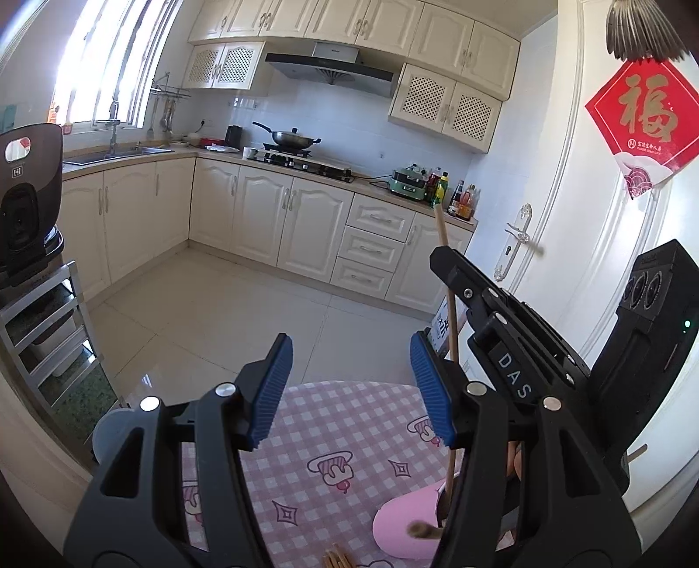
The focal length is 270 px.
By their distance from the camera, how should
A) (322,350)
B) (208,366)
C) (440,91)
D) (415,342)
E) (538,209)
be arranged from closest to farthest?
1. (415,342)
2. (538,209)
3. (208,366)
4. (322,350)
5. (440,91)

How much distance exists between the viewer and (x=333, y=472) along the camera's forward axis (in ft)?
0.757

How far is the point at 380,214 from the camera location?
1.658 meters

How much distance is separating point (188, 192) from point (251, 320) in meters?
1.093

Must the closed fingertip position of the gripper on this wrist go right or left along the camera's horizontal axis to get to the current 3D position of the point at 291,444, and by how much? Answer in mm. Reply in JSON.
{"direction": "left", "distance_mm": 67}

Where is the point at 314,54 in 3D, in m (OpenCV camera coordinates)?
(-0.257, -1.488, 1.424)

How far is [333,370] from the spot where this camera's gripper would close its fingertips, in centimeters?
123.1

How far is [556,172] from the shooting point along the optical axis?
53.3cm

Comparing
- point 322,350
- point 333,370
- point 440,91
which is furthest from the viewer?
point 440,91

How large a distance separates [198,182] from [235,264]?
2.256 feet

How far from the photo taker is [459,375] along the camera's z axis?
3.45 inches

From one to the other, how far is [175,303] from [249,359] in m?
0.598

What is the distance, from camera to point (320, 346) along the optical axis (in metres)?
1.405

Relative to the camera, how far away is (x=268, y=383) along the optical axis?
8.6 centimetres

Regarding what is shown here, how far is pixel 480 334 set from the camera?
0.334ft

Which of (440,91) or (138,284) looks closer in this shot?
(138,284)

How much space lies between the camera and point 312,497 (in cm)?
19.7

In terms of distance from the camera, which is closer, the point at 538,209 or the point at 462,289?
the point at 462,289

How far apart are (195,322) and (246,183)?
962 millimetres

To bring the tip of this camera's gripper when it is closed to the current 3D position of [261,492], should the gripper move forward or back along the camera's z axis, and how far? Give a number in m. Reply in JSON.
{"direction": "forward", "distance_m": 0.055}

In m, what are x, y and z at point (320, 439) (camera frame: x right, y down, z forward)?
(-0.036, 0.197, 0.266)

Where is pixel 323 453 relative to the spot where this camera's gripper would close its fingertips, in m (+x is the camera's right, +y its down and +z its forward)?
(-0.032, 0.171, 0.119)

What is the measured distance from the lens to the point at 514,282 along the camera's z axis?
0.664m

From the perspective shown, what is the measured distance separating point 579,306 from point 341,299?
1564 mm

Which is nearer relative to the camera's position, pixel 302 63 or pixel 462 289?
pixel 462 289

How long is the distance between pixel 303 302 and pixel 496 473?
1738 millimetres

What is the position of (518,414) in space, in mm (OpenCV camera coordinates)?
(55, 48, 67)
